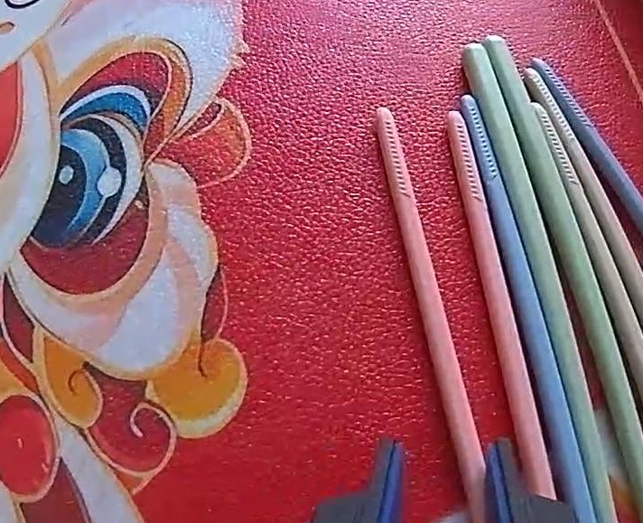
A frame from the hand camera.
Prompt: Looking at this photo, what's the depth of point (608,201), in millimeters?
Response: 141

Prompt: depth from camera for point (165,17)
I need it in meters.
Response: 0.171

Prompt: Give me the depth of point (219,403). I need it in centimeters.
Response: 13.2

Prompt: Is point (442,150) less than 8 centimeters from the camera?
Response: no

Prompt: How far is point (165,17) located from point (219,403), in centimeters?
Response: 12.6

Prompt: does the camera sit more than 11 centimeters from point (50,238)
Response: yes

